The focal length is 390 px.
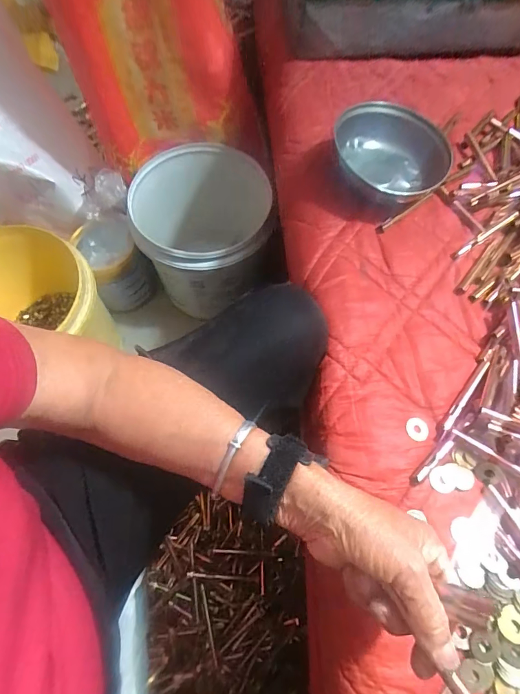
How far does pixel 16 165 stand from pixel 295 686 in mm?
1023

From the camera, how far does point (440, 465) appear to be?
35.9 cm

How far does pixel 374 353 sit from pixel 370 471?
11.9 cm

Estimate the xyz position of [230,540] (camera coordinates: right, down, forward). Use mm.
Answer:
(-47, 301, 607)

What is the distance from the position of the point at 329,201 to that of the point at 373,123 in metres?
0.12

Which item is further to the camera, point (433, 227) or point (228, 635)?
point (228, 635)

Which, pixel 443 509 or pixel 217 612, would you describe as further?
pixel 217 612

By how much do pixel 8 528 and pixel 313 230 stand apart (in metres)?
0.40

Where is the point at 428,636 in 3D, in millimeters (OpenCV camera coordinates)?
(101, 174, 233)

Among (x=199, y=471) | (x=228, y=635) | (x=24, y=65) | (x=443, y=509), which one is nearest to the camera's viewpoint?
(x=199, y=471)

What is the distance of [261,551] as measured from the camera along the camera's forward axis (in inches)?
23.31

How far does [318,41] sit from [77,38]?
1.336ft

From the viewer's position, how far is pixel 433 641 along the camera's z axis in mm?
233

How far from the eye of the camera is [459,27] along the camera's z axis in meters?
0.55

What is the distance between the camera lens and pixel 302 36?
1.833 feet

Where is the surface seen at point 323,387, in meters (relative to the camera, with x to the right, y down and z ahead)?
(0.064, 0.040, 0.389)

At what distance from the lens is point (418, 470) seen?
0.36 m

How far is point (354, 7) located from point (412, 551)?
1.964 ft

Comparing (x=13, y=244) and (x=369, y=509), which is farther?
(x=13, y=244)

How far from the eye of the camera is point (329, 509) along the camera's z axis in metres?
0.26

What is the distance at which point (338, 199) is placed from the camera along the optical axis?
45.7 centimetres

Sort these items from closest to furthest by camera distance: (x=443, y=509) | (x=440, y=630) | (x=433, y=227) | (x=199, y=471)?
(x=440, y=630)
(x=199, y=471)
(x=443, y=509)
(x=433, y=227)

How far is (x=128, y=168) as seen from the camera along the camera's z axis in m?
0.79
